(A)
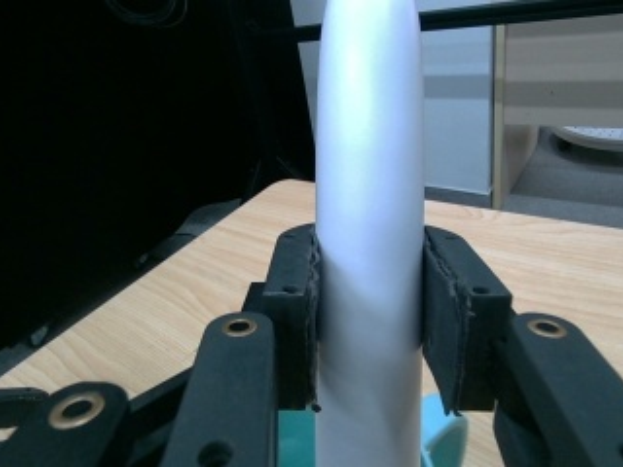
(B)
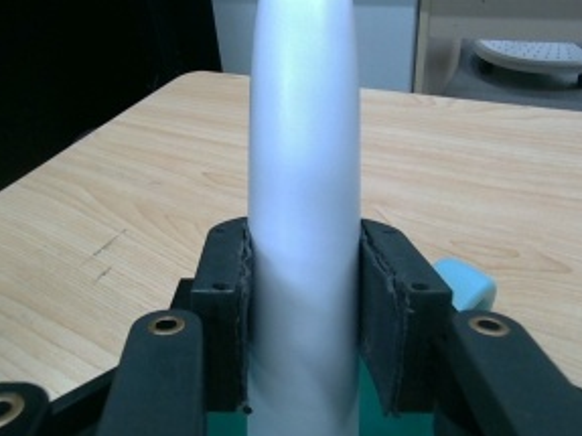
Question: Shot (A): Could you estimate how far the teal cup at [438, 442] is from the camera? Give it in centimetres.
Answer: Its depth is about 16.4 cm.

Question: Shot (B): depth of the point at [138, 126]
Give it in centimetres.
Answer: Close to 43.2 cm.

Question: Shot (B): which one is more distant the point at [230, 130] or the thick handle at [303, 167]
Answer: Farther: the point at [230, 130]

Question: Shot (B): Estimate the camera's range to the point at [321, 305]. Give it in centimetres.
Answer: 8.9 cm.

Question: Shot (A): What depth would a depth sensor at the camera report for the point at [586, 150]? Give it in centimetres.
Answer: 170.0 cm or so.

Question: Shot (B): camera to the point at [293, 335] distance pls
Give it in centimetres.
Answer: The depth is 8.9 cm.

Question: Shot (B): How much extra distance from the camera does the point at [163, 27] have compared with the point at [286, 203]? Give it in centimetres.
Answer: Around 113.9 cm, I think.

